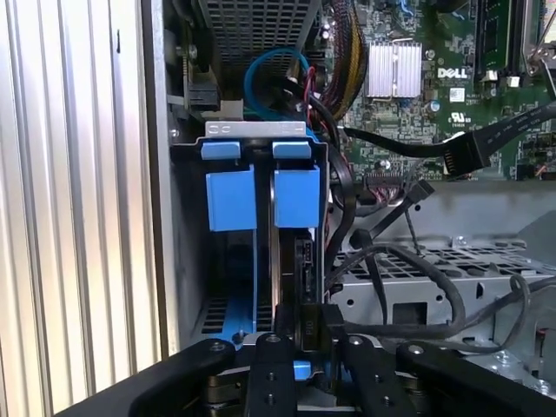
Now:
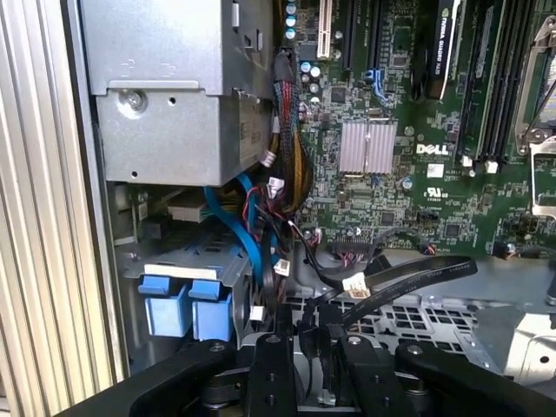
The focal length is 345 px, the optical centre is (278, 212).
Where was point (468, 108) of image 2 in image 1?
[484, 27]
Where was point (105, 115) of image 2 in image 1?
out of view
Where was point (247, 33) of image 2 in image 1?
out of view
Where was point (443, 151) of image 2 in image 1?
[462, 75]
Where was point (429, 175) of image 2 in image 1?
[452, 99]
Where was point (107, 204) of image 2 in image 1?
[164, 28]
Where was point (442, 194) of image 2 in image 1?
[465, 118]
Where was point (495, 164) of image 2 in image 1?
[517, 78]
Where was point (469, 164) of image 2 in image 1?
[495, 78]
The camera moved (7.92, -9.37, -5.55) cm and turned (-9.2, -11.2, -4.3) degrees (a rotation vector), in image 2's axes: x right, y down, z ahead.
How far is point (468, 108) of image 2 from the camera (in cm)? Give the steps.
In image 1: (484, 27)
Lens distortion: small
With the camera's turn undone = (484, 27) rotated by (9.2, 11.2, 4.3) degrees = (644, -69)
Disparity in y = -69 - 108 = -177 px
Pixels from centre = -69 - 212 = -281 px
Depth = (focal length * move down - pixels from centre * move ahead) / disparity = (345 * (-9.37) - (-281) * (-5.55)) / (-177) = (-3232.65 - 1559.55) / (-177) = -4792.2 / (-177) = 27.1 cm
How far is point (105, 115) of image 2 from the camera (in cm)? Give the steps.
In image 1: out of view, so can't triangulate
Depth ≈ 16.8 cm
